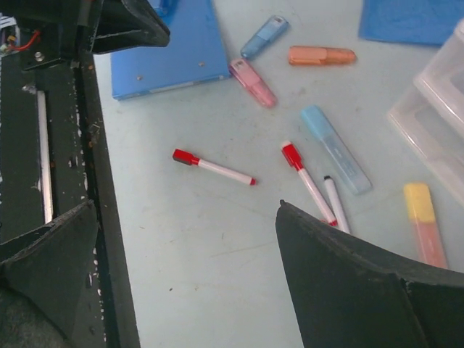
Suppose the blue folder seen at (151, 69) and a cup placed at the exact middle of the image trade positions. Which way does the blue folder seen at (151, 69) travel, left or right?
Right.

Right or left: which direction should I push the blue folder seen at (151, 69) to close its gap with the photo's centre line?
Right.

